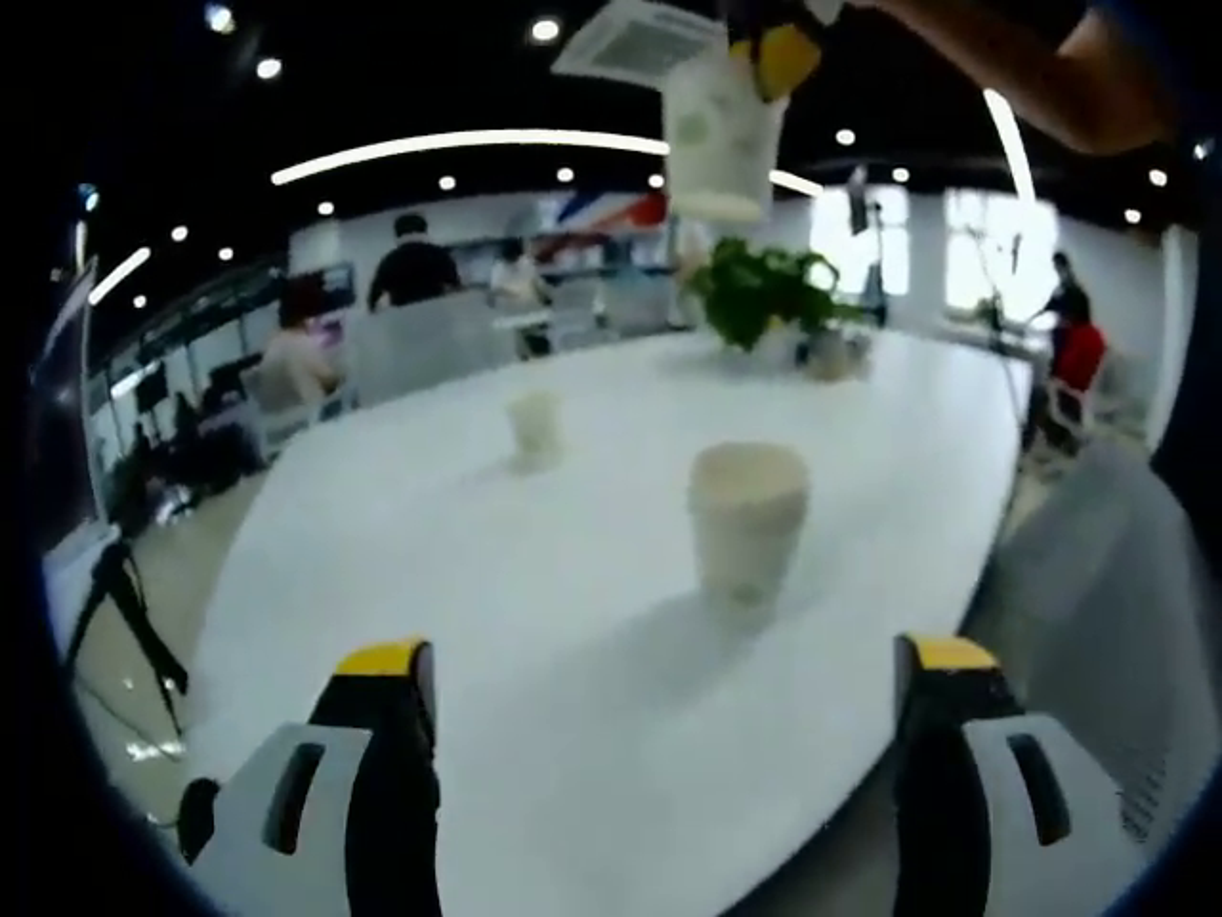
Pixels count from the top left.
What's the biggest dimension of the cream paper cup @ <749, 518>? I'd guess 10.5 centimetres.
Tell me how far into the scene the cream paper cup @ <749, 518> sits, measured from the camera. The camera is 20.8 centimetres from the cream paper cup @ <749, 518>.
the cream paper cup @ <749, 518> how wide 6.3 centimetres, roughly.
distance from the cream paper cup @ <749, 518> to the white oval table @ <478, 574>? approx 23.0 centimetres
